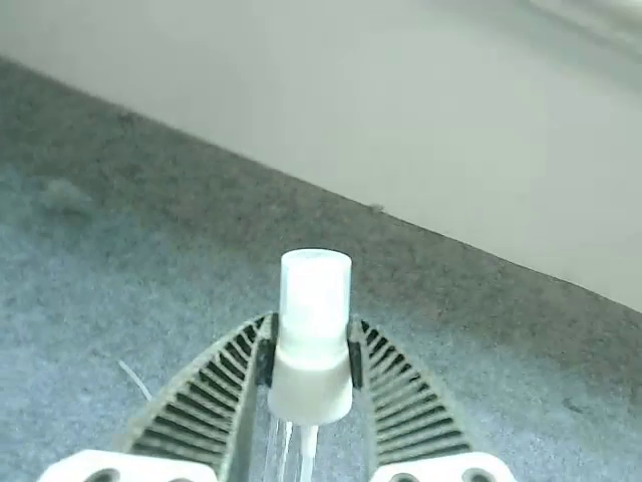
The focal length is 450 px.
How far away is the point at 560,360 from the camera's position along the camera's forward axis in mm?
417

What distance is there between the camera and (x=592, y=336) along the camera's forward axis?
43.9 cm

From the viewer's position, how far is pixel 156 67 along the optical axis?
39.3 centimetres

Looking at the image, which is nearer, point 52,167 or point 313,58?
point 313,58

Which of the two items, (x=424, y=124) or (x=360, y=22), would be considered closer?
(x=360, y=22)

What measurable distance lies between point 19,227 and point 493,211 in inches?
15.79

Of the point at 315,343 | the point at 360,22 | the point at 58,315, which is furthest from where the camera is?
the point at 58,315

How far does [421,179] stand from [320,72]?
130 mm

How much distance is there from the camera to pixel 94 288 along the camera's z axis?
352 millimetres

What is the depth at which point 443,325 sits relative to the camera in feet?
1.336

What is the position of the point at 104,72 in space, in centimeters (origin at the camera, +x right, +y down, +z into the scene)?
(-20.8, -15.4, 41.4)

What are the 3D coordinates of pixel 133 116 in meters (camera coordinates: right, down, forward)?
(-0.194, -0.122, 0.445)

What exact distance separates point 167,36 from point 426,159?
235 millimetres

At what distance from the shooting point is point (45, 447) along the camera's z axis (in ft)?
0.957

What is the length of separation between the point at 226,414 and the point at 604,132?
0.335 m

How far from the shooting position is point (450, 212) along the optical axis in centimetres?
43.1

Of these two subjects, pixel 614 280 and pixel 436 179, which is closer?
pixel 436 179

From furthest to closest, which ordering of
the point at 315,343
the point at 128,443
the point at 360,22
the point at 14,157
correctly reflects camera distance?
1. the point at 14,157
2. the point at 360,22
3. the point at 315,343
4. the point at 128,443

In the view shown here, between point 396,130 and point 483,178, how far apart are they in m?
0.086

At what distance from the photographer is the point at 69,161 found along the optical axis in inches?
15.87

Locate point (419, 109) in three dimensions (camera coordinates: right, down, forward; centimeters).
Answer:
(6.8, -10.2, 35.1)

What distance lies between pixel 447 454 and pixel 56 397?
0.316 m

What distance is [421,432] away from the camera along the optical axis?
0.086 m
